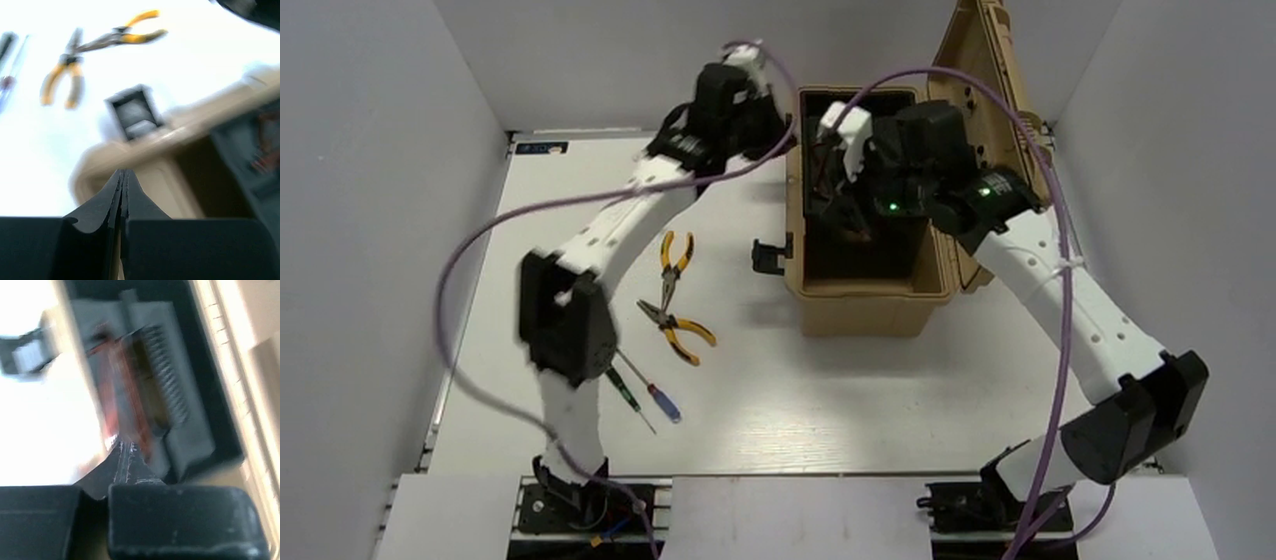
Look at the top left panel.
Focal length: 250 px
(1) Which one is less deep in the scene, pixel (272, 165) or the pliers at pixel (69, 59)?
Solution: Pixel (272, 165)
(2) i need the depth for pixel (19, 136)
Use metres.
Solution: ~0.432 metres
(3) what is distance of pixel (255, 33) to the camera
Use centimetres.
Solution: ~46.5 centimetres
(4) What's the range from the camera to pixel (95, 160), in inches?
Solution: ~10.0 inches
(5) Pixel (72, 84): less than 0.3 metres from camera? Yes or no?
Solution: No
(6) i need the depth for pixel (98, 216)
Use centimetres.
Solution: ~7.9 centimetres
